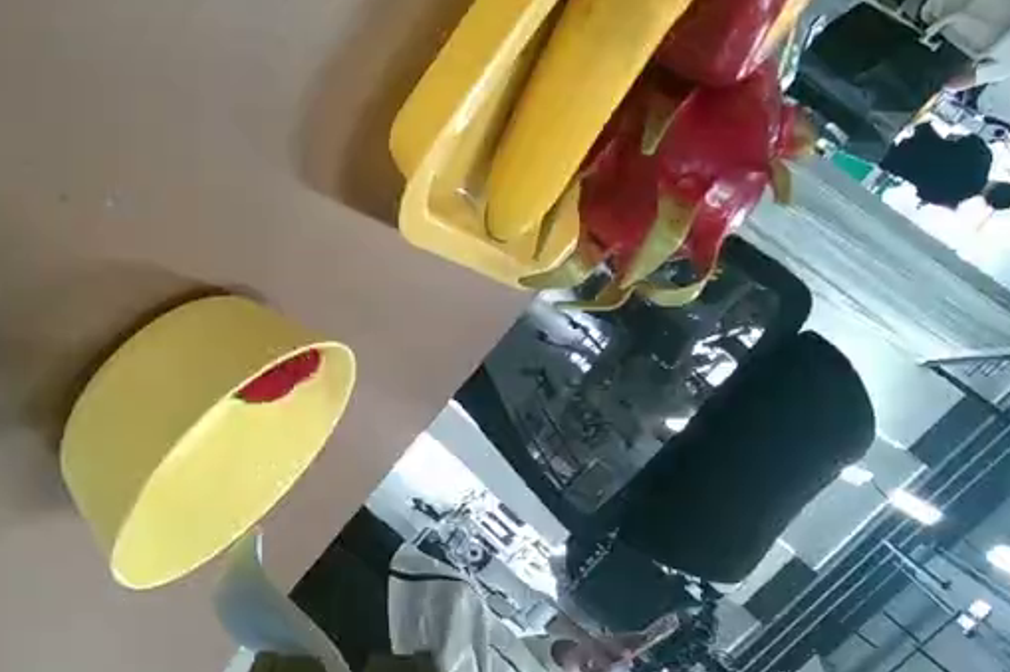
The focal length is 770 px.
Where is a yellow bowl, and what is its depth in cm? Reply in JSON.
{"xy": [175, 441], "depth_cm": 22.9}
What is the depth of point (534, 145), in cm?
33.8
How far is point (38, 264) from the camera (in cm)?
20.5
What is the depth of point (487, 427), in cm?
121.2
